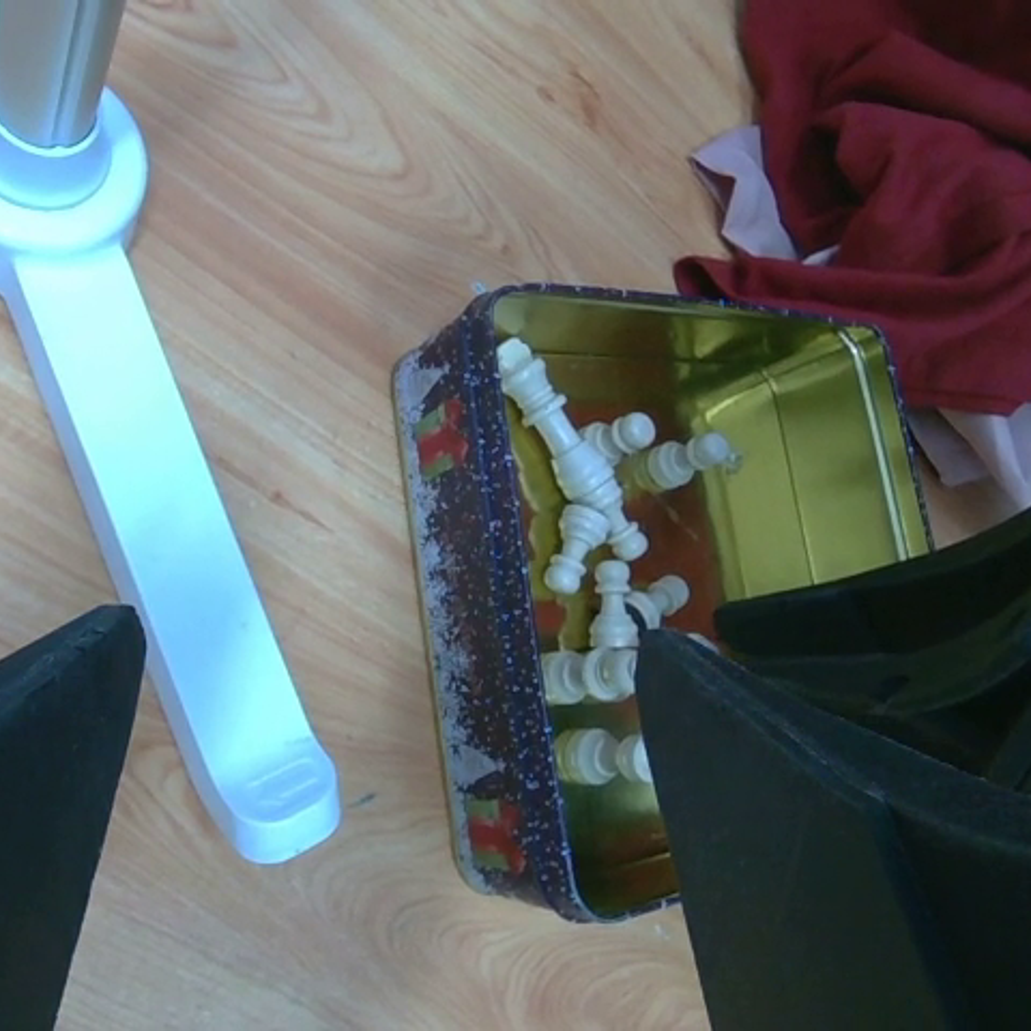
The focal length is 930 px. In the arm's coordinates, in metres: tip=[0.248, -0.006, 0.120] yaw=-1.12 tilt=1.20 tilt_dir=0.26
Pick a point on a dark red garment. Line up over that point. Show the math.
Dark red garment: pixel (1010, 172)
Where the gripper would land: (222, 692)
Offset right in the picture ≈ 0.248 m
Offset up in the picture ≈ 0.188 m
Picture right, in the arm's axes = (cos(yaw), sin(yaw)) = (cos(-1.12), sin(-1.12)) = (0.436, -0.900)
Picture up, in the arm's axes = (-sin(yaw), cos(yaw)) = (0.900, 0.436)
Move = offset right × picture right + offset up × picture up = 0.248 × (0.436, -0.900) + 0.188 × (0.900, 0.436) = (0.277, -0.141) m
Target = tip + move = (0.248, -0.006) + (0.277, -0.141) = (0.525, -0.147) m
Length of the move = √(0.277² + (-0.141)²) = 0.311 m
Lined up already (within 0.02 m)? 0.311 ≥ 0.02, so no
